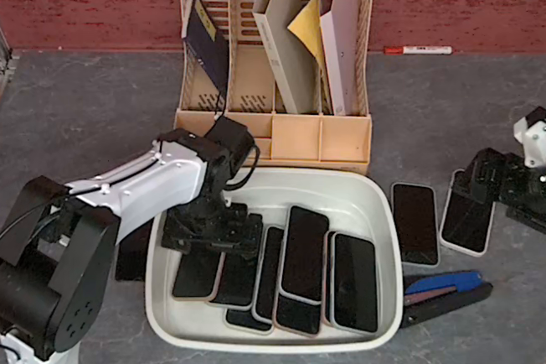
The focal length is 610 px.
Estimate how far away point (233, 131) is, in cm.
80.9
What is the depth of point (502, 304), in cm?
91.4
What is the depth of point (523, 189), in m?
0.725
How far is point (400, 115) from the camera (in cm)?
114.1
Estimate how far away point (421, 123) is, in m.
1.135
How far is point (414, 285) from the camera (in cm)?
89.8
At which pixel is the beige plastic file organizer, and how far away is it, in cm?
(279, 134), 104.3 cm
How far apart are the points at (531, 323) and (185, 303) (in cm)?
51.4
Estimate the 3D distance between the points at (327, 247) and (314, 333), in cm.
12.8
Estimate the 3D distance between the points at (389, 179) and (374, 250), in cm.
16.0
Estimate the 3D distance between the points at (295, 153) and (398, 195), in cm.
18.7
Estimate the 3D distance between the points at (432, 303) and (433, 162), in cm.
27.5
